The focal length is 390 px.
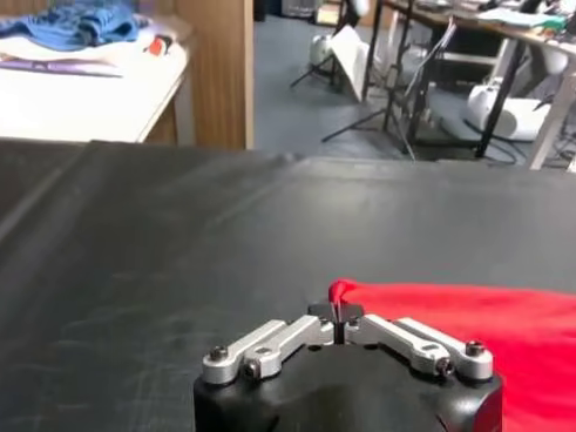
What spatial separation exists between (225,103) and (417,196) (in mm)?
641

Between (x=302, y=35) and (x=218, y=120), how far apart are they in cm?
422.4

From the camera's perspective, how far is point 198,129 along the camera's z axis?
3.421 ft

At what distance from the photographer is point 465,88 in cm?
352.9

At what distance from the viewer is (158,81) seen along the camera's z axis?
66.7cm

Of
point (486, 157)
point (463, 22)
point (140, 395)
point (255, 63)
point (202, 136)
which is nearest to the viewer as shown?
point (140, 395)

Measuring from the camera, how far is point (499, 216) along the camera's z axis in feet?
1.251

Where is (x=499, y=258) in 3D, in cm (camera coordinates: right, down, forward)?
(18.9, 3.8, 32.9)

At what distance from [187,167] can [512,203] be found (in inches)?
13.95

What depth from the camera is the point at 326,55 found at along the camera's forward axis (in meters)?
3.360

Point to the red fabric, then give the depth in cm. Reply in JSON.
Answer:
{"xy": [555, 339], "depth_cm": 24.9}

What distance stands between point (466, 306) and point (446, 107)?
10.395 ft

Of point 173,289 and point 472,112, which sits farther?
point 472,112

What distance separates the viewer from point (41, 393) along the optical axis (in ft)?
0.705

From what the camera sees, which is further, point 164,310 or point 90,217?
point 90,217

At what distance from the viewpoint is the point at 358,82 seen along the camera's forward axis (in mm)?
2975

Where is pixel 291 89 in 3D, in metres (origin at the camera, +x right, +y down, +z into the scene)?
(0.034, -1.017, 3.126)

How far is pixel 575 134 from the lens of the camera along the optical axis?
2743mm
